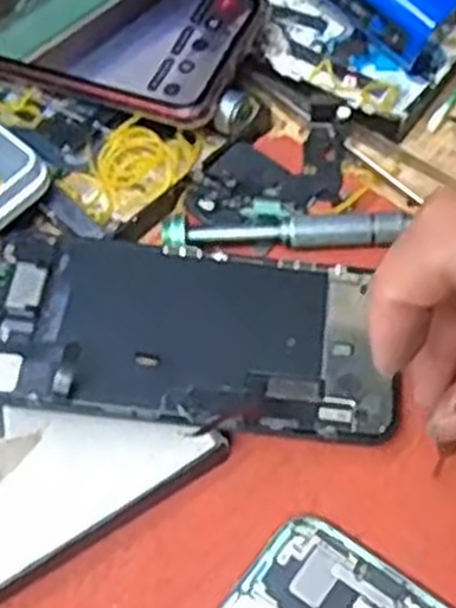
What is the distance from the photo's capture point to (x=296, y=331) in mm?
327

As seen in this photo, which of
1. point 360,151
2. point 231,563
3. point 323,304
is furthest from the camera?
point 360,151

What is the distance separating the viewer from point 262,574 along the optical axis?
0.959 feet

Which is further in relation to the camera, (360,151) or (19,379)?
(360,151)

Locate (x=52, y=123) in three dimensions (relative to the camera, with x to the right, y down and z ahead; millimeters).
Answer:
(-73, -75, 394)

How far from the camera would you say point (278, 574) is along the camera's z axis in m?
0.292

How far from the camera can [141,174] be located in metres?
0.381

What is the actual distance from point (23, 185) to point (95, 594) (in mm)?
155

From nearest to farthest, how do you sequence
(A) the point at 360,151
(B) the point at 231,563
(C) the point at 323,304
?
(B) the point at 231,563 → (C) the point at 323,304 → (A) the point at 360,151

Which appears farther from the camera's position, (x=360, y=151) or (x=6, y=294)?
(x=360, y=151)

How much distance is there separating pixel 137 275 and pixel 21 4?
0.488ft

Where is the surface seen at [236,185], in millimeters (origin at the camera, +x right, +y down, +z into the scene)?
(3, -46, 362)

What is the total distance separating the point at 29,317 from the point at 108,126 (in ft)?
0.342

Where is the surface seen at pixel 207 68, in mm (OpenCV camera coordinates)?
(-8, -96, 377)

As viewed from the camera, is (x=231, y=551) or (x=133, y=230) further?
(x=133, y=230)

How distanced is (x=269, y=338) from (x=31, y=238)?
0.309 ft

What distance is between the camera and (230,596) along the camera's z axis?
29.1 cm

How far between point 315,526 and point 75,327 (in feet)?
0.348

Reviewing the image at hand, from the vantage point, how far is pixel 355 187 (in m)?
0.366

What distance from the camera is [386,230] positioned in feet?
1.131

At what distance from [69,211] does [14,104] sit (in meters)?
0.069

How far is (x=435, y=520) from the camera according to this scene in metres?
0.296

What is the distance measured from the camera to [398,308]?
21.1cm
